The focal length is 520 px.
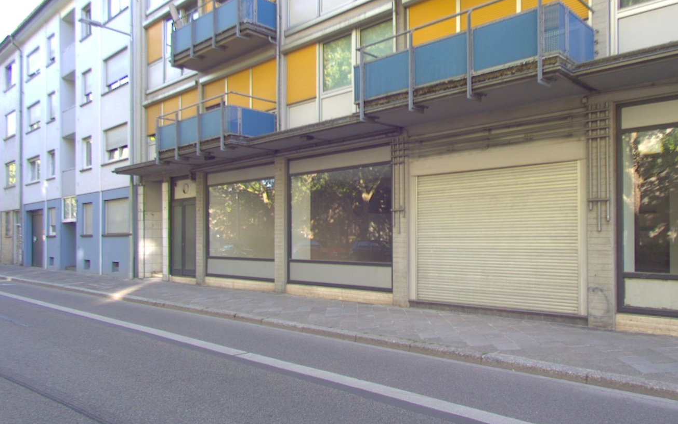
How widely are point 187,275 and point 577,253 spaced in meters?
12.4

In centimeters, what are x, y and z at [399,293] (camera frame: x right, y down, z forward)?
(125, 161, 1043)

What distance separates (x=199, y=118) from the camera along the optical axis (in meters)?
13.5

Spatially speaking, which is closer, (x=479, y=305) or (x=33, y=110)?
(x=479, y=305)

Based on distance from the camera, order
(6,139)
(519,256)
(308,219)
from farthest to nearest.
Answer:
(6,139)
(308,219)
(519,256)

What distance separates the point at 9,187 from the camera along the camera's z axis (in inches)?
1295

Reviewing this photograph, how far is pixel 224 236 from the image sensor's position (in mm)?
16633

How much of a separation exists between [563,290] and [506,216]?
5.09ft

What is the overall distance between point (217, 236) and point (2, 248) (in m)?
24.2

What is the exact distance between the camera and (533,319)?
8.39m

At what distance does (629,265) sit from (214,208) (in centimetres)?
1212

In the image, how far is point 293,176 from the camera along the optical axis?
43.3ft

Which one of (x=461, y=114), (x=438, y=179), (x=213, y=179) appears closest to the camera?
(x=461, y=114)

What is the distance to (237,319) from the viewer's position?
1042 centimetres

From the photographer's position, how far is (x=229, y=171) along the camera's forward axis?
50.1 feet

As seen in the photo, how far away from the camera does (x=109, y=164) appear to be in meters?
21.7

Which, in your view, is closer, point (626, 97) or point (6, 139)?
point (626, 97)

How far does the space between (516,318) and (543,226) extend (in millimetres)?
1596

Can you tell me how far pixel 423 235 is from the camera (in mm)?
10158

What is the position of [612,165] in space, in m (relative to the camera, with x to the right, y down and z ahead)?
(4.10, -0.68, 7.50)

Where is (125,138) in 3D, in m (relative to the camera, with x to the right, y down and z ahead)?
(-8.10, -2.70, 20.63)

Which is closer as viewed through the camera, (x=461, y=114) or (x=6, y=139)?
(x=461, y=114)

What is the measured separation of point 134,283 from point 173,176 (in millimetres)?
3929
